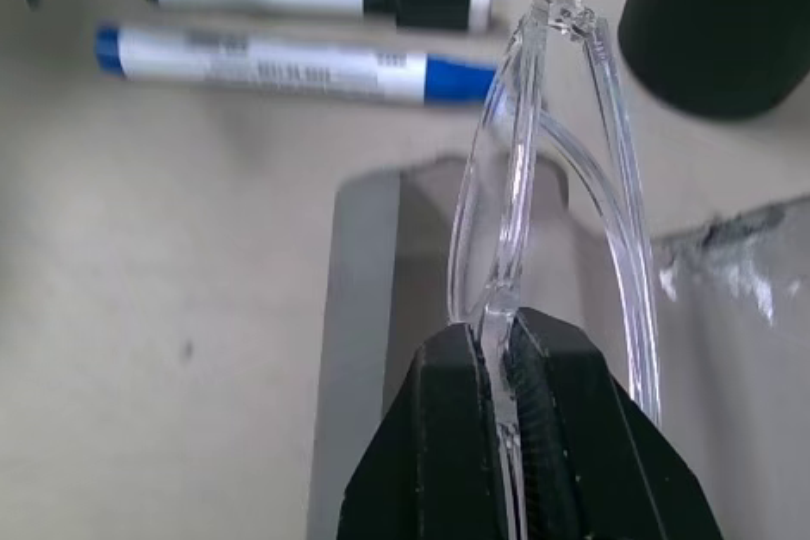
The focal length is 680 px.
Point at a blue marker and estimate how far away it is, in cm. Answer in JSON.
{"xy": [133, 52], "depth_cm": 20.0}
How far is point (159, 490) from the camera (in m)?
0.155
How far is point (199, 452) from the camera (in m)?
0.159
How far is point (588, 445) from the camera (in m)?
0.066
